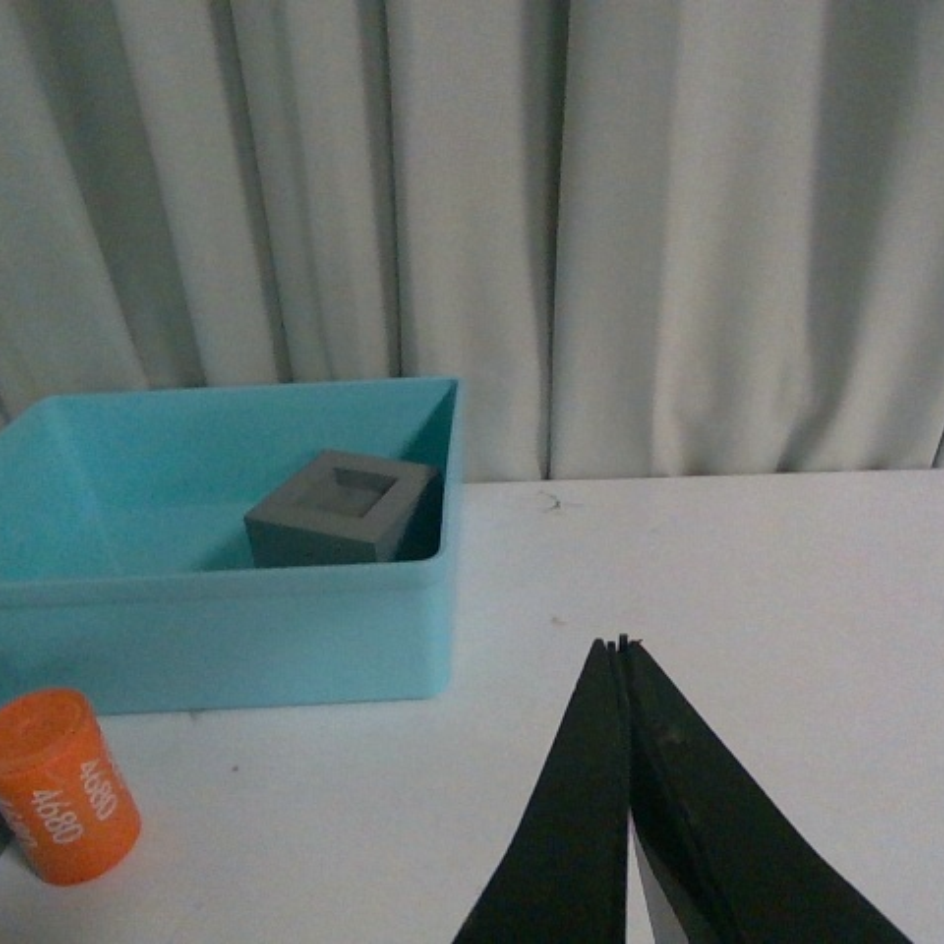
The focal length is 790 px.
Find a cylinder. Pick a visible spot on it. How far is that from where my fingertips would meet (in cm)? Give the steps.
Where the fingertips would meet: at (583, 657), depth ~ 10.0 cm
Cylinder: at (58, 783), depth ~ 32.0 cm
Ahead = object depth - fingertip depth = 32.0 - 10.0 = 22.0 cm
Right of the fingertips ~ -20.0 cm
Down from the fingertips ~ 10.2 cm
Straight-line distance = sqrt(ahead**2 + right**2 + down**2) = sqrt(22.0**2 + (-20.0)**2 + 10.2**2) = 31.4 cm
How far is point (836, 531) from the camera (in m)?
0.57
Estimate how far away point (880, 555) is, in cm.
54.7
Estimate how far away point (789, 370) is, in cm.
59.5
